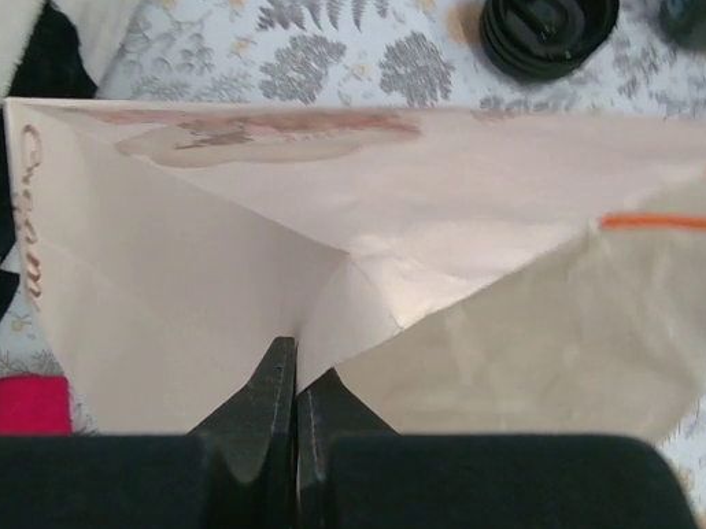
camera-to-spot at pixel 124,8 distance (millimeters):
413
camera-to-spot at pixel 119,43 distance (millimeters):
472
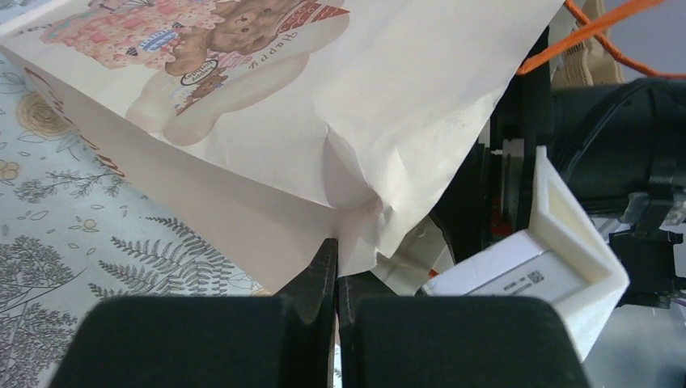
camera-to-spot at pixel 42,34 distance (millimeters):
241
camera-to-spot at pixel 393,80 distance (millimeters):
124
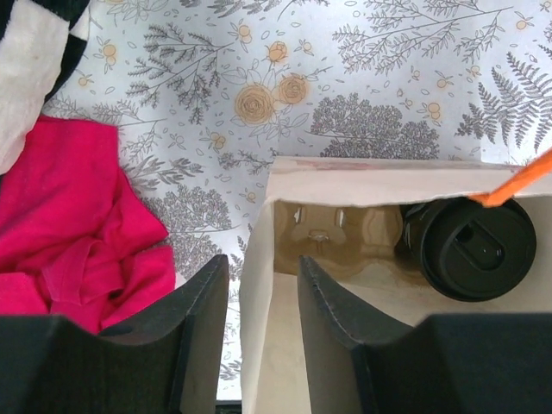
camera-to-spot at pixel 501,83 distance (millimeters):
366
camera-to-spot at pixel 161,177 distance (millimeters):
393
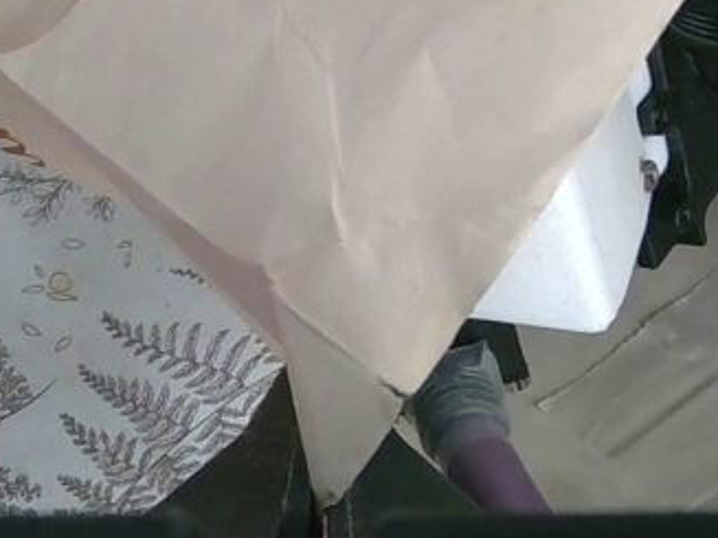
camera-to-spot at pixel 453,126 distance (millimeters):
100
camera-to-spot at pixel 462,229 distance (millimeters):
101
